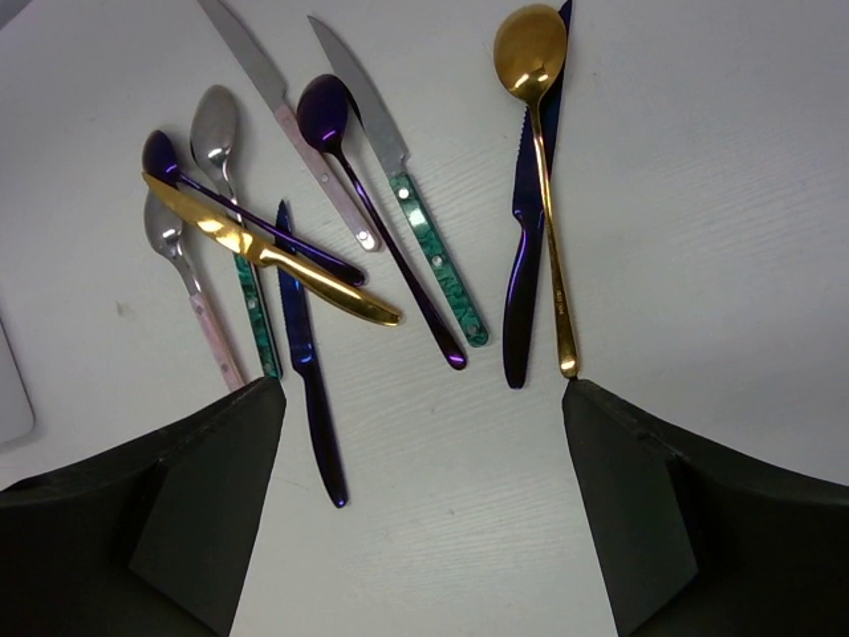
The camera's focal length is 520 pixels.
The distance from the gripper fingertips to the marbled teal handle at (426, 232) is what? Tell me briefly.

About 7.1 inches from the marbled teal handle at (426, 232).

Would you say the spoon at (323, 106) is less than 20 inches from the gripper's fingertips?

Yes.

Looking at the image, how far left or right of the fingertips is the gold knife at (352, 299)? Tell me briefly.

Close to 1.8 inches to the left.

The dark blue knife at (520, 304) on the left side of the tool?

No.

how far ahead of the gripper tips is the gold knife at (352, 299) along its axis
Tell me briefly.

Still 5.8 inches.

